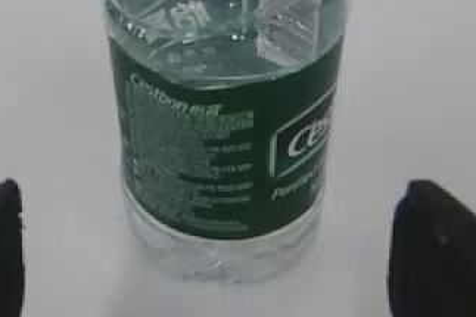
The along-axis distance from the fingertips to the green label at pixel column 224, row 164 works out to four centimetres.
